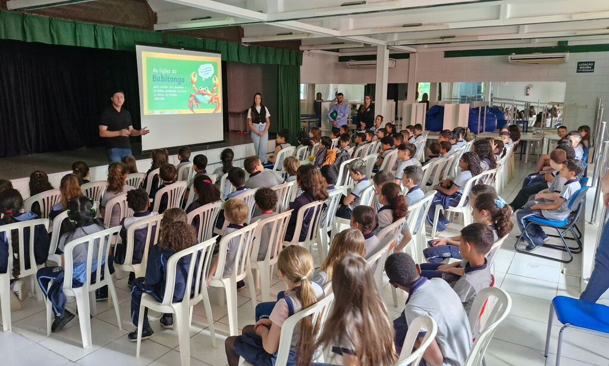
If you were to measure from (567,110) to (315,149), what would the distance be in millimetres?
7417

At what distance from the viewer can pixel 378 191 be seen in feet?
11.5

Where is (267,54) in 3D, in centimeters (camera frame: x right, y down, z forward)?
(-80, -278, 955)

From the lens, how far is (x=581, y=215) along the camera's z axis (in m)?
5.17

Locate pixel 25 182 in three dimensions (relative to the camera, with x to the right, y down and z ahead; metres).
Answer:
(-3.48, -0.01, 5.50)

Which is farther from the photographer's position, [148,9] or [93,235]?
[148,9]

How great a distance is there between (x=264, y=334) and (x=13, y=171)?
5.87 m

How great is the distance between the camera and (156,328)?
2898 mm

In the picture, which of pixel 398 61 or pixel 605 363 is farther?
pixel 398 61

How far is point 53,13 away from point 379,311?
5.95m

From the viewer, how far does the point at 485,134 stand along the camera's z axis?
29.7 feet

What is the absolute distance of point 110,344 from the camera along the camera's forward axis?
271 centimetres

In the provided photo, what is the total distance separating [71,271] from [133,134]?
356cm

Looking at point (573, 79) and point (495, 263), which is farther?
point (573, 79)

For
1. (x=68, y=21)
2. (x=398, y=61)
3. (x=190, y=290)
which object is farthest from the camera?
(x=398, y=61)

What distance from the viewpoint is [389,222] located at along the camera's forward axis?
2953 mm

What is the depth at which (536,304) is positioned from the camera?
3.26 m

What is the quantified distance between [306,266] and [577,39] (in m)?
9.21

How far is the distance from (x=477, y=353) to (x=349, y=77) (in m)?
11.8

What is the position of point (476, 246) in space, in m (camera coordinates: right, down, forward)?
(0.86, 0.32, 2.22)

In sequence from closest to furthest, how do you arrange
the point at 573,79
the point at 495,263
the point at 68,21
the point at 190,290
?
the point at 190,290
the point at 495,263
the point at 68,21
the point at 573,79

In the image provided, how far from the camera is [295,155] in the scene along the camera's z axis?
625 cm

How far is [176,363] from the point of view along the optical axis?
253 centimetres
